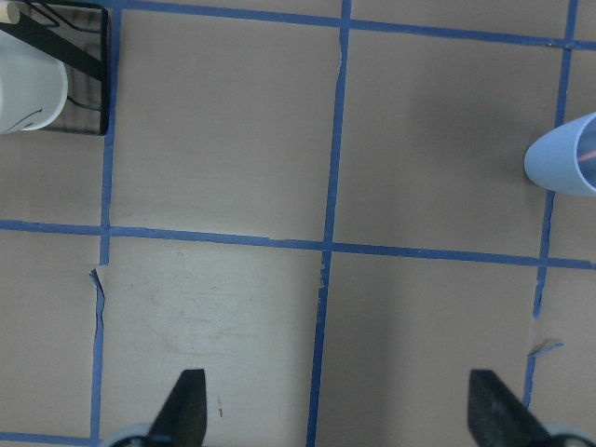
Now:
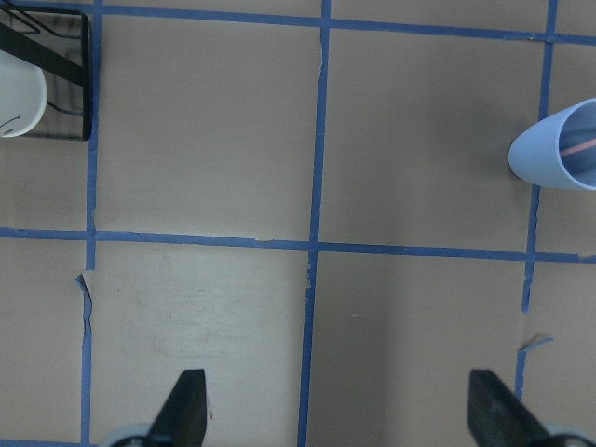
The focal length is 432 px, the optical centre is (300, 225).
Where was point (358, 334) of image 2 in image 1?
[369, 335]
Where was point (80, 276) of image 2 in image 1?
[93, 270]
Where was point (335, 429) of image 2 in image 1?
[344, 430]
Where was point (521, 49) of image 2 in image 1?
[539, 55]
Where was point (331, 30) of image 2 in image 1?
[351, 30]
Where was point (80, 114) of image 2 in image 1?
[98, 108]
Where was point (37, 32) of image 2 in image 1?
[57, 24]
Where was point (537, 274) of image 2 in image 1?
[549, 279]
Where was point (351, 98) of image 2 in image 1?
[369, 99]
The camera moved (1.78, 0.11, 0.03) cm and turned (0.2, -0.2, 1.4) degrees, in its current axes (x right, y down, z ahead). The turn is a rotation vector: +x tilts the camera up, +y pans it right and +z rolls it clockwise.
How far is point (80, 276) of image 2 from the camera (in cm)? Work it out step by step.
In image 1: (93, 270)
Lens distortion: small
With the camera's turn undone = (93, 270) rotated by (-0.2, 0.2, -1.4) degrees = (96, 276)
Disparity in x = 96 − 80 = 16 px
Pixels from centre = 96 − 300 = -204 px
Depth = (focal length × move right − pixels from centre × move ahead) / disparity = (432 × 1.78 − (-204) × 0.03) / 16 = (768.96 − (-6.12)) / 16 = 775.08 / 16 = 48.4 cm
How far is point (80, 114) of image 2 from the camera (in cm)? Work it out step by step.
In image 1: (98, 108)
Lens distortion: small
With the camera's turn undone = (98, 108) rotated by (-0.2, 0.2, -1.4) degrees = (97, 115)
Disparity in x = 97 − 80 = 17 px
Pixels from centre = 97 − 300 = -203 px
Depth = (focal length × move right − pixels from centre × move ahead) / disparity = (432 × 1.78 − (-203) × 0.03) / 17 = (768.96 − (-6.09)) / 17 = 775.05 / 17 = 45.6 cm
